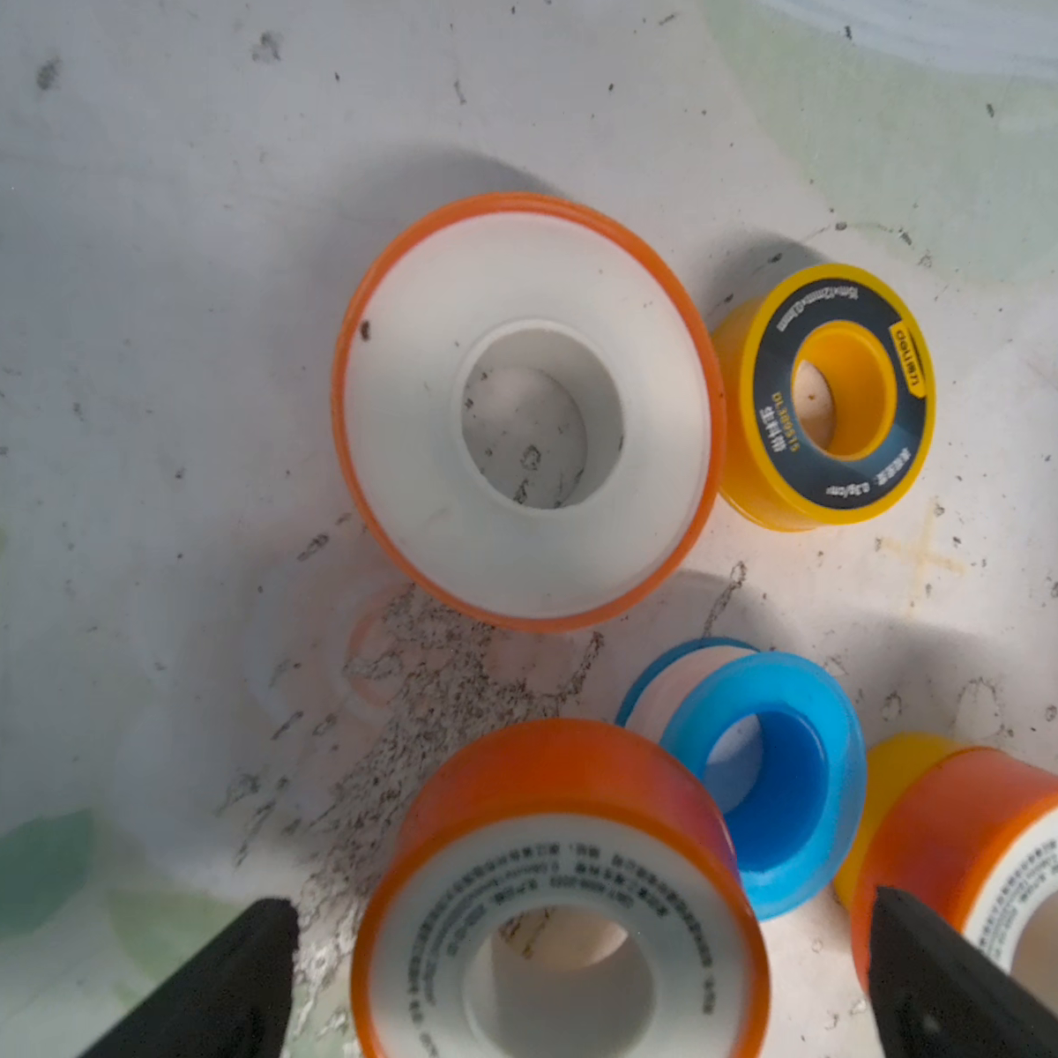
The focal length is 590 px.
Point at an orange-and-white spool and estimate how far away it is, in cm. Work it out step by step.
Pixel: (559, 817)
Edge pixels: (378, 888), (742, 888)
Size in the image = 742 - 378 = 364 px
Real size: about 5.8 cm
Distance = focal length * real size / size in the image = 590 * 5.8 / 364 = 9.4 cm
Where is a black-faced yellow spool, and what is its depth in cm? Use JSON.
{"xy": [830, 321], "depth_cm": 13.3}
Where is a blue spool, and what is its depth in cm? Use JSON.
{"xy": [794, 817], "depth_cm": 13.7}
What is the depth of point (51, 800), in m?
0.105
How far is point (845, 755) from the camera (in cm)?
13.5
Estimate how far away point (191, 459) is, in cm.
11.0
